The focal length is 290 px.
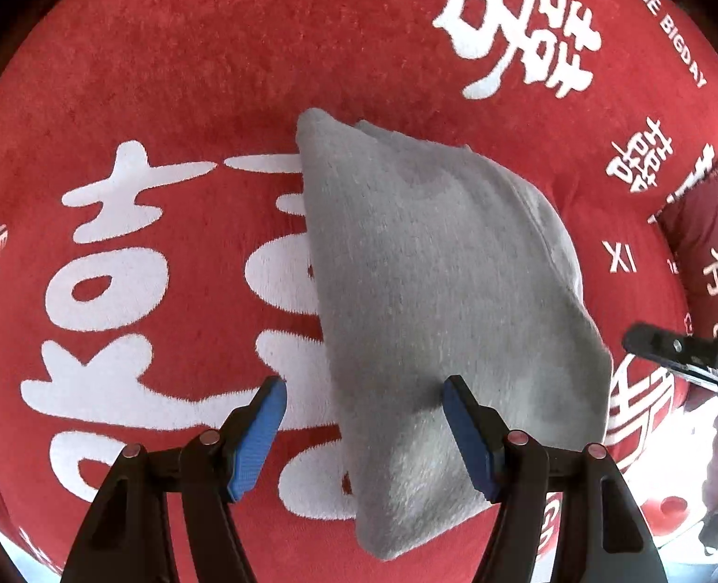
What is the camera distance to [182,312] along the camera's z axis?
16.0 cm

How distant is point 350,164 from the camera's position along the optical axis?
0.163m

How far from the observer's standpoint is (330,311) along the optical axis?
14.2 cm

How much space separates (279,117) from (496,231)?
191 millimetres

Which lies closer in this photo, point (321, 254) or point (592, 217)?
point (321, 254)

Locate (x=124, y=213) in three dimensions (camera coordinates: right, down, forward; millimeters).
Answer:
(-197, -68, 177)

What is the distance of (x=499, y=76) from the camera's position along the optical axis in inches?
6.75

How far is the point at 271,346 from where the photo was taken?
0.542 feet

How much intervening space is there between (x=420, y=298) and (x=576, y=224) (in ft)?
1.151

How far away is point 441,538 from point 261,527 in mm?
123

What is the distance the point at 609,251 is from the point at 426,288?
39.4 centimetres

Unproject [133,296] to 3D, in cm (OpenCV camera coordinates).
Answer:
(-15.6, 0.2, 15.5)

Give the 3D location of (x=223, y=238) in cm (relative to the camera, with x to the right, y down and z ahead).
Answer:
(-9.6, -3.8, 18.6)

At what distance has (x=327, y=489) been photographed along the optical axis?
0.460 ft

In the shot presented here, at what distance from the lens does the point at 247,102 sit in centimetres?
18.0

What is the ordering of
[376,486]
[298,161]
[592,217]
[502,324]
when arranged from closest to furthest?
1. [376,486]
2. [502,324]
3. [298,161]
4. [592,217]

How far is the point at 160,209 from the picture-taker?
18.4 cm

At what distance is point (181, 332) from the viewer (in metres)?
0.156

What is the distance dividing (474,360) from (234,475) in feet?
0.394

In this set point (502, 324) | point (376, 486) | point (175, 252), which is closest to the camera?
point (376, 486)

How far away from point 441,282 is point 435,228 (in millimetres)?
33

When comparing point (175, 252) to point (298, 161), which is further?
point (298, 161)

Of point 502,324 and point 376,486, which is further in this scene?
point 502,324
